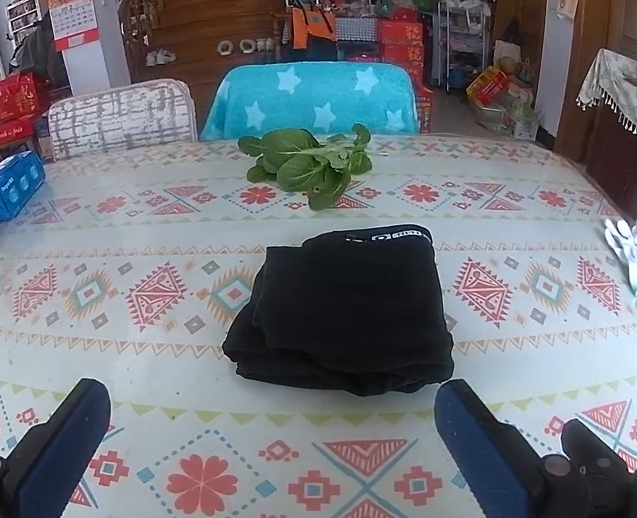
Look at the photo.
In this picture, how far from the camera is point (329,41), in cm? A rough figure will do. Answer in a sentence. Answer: Relative to the camera, point (329,41) sits at a depth of 240cm.
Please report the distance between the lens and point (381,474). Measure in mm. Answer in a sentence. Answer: From the lens, point (381,474) is about 259mm away.
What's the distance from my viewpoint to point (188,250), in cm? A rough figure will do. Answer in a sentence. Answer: The z-distance from the camera to point (188,250) is 47cm.
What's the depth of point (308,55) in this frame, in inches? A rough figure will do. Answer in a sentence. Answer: The camera sees point (308,55) at a depth of 91in.
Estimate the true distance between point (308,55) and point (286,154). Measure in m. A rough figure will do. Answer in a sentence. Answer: As the crow flies, point (308,55) to point (286,154) is 2.13m.
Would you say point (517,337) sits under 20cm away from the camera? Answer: Nope.
